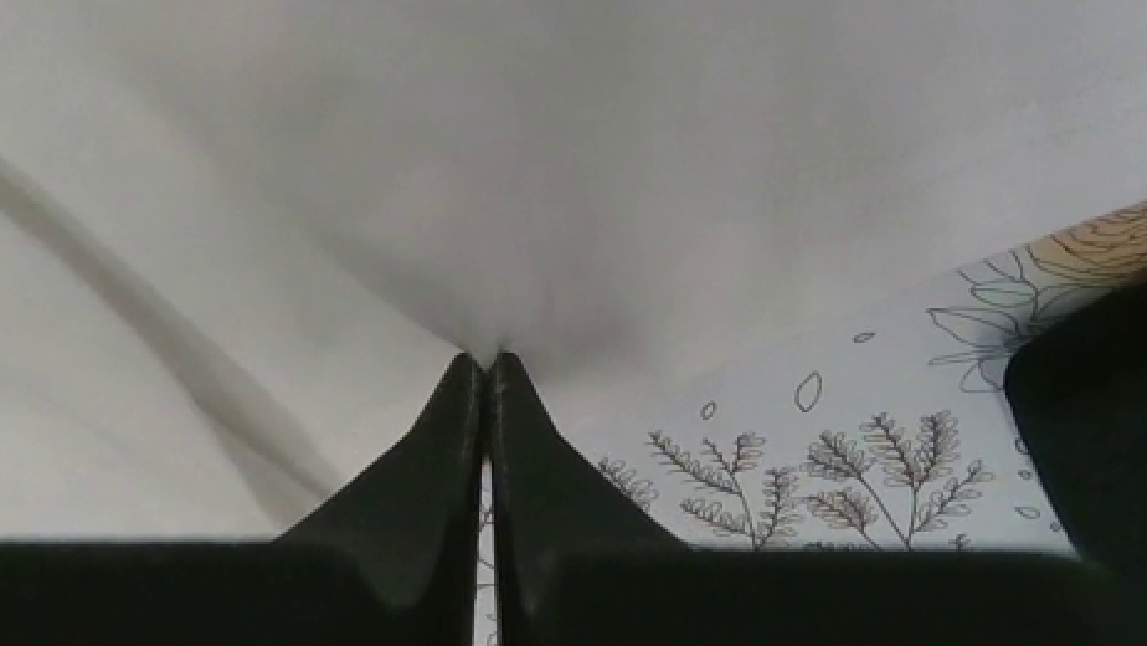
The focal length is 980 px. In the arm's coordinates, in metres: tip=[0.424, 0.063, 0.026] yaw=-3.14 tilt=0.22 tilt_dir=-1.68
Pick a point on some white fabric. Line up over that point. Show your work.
White fabric: at (227, 28)
Going straight down, the gripper lands at: (485, 338)
Gap right in the picture ≈ -0.032 m
Gap up in the picture ≈ 0.053 m
Picture right, in the arm's axes = (cos(yaw), sin(yaw)) = (cos(-3.14), sin(-3.14)) = (-1.000, -0.002)
Picture up, in the arm's axes = (-sin(yaw), cos(yaw)) = (0.002, -1.000)
Move = gap right × picture right + gap up × picture up = -0.032 × (-1.000, -0.002) + 0.053 × (0.002, -1.000) = (0.032, -0.053) m
Goal = tip + move = (0.424, 0.063) + (0.032, -0.053) = (0.456, 0.010) m
Length of the move = √(0.032² + (-0.053)²) = 0.062 m
Lined up already (within 0.02 m)? 0.062 ≥ 0.02, so no
